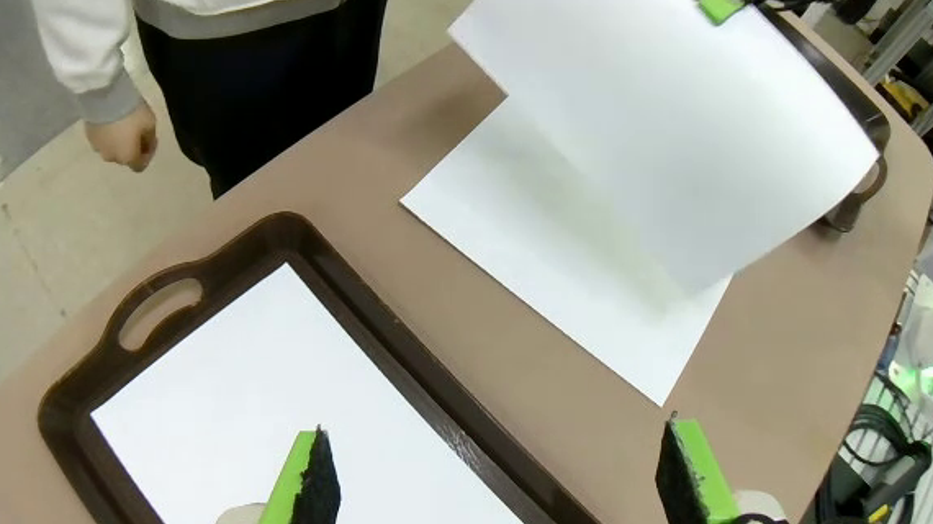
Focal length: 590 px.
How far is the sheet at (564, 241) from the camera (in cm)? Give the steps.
Real size ~ 29.4 cm
Edge pixels: (456, 151), (693, 349)
Size in the image = sqrt((693 - 456)**2 + (349 - 151)**2) = 309 px
Distance = focal length * real size / size in the image = 590 * 29.4 / 309 = 56.1 cm
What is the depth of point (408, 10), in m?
1.877
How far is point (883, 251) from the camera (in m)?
0.638
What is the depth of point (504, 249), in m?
0.530
